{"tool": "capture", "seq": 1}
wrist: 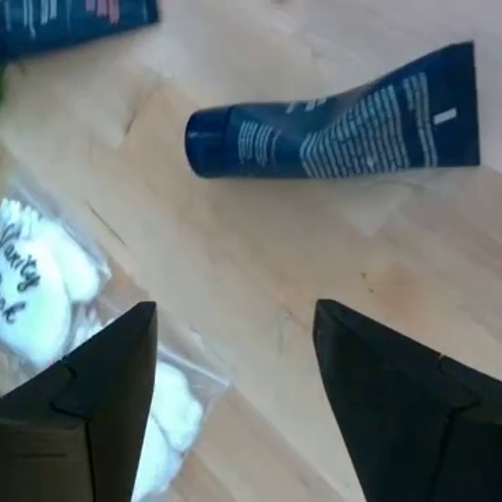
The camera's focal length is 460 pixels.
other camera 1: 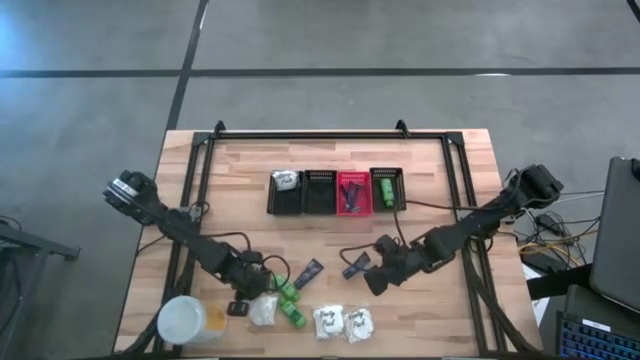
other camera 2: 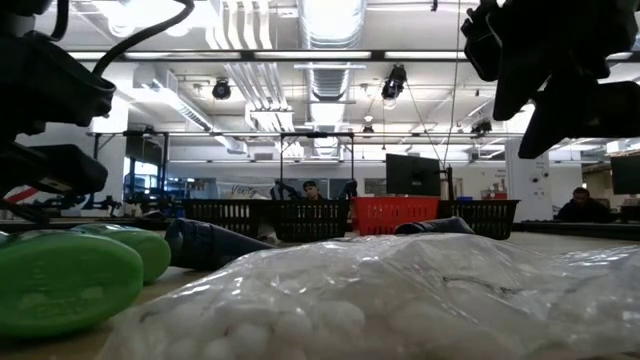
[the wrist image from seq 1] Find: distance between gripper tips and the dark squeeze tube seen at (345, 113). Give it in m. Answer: 0.081
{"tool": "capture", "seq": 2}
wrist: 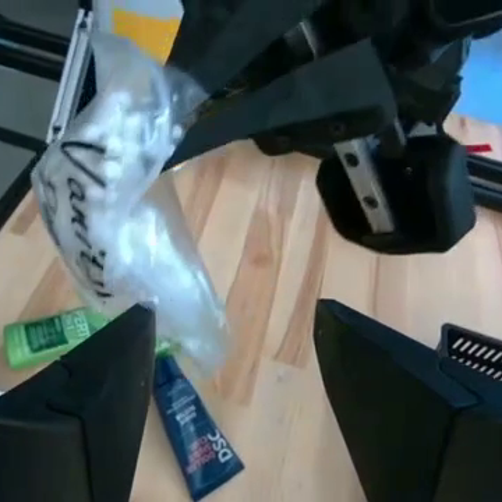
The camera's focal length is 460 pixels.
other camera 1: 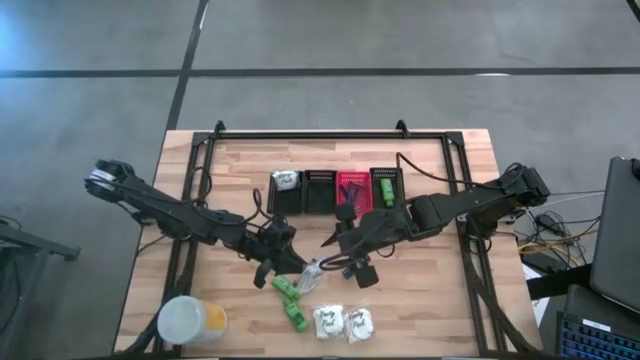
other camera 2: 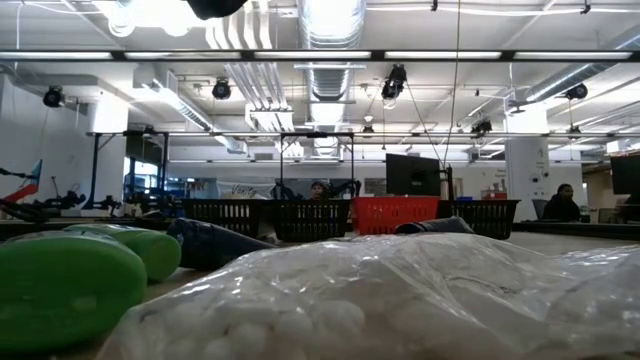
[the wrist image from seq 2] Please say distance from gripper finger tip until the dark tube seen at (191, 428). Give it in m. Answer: 0.265
